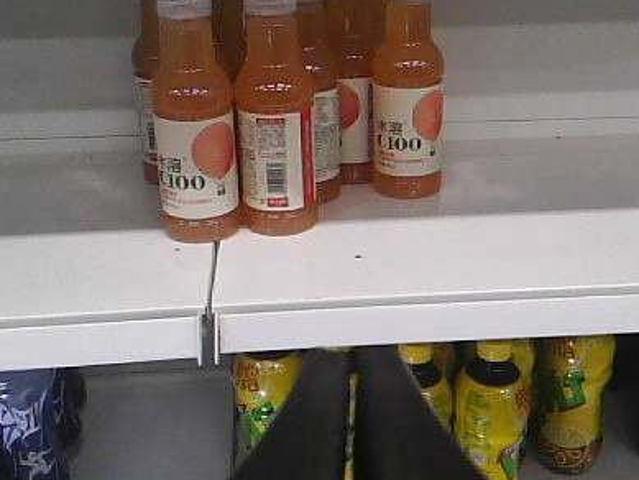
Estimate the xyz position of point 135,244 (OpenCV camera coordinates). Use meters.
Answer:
(-0.149, 0.003, 0.666)

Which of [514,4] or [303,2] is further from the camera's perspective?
[514,4]

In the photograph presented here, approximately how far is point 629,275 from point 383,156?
0.242 meters

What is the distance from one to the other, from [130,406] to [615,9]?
2.278 feet

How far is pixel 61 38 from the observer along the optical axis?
0.818 metres

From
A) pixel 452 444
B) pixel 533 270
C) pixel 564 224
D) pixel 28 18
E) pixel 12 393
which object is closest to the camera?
pixel 452 444

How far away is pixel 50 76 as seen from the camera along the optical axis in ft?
2.733

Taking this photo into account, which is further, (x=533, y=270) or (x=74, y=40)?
(x=74, y=40)

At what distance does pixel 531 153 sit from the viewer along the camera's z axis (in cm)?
83.6

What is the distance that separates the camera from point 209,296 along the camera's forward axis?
23.08 inches

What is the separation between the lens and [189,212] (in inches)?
25.74

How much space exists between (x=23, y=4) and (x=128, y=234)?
287 millimetres

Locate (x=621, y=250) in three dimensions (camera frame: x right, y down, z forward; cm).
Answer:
(24.0, 0.9, 63.8)

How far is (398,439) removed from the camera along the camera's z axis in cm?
9.0

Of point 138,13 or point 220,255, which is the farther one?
point 138,13

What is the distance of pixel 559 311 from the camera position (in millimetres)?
581

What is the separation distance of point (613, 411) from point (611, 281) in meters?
0.374

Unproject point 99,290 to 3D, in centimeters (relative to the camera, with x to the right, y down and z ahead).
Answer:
(-15.9, 3.6, 59.9)

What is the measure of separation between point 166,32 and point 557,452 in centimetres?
55.6

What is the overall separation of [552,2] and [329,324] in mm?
463

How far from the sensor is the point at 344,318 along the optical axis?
57.4 cm

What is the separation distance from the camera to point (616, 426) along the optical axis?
2.926ft

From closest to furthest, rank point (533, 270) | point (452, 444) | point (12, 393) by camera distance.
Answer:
point (452, 444), point (533, 270), point (12, 393)
